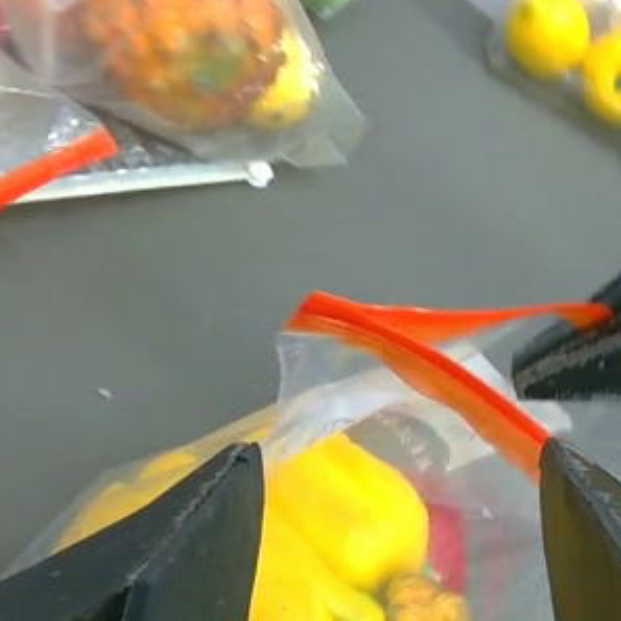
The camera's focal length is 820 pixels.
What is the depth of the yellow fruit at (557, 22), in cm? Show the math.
Real size ≈ 6.9 cm
Edge pixels: (518, 62), (580, 0)
Apparent size = √((580 - 518)² + (62 - 0)²) = 88 px
Distance from the camera = focal length × real size / apparent size = 820 × 6.9 / 88 = 64.3 cm
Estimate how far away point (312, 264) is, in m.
0.505
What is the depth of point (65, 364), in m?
0.406
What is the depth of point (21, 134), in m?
0.373
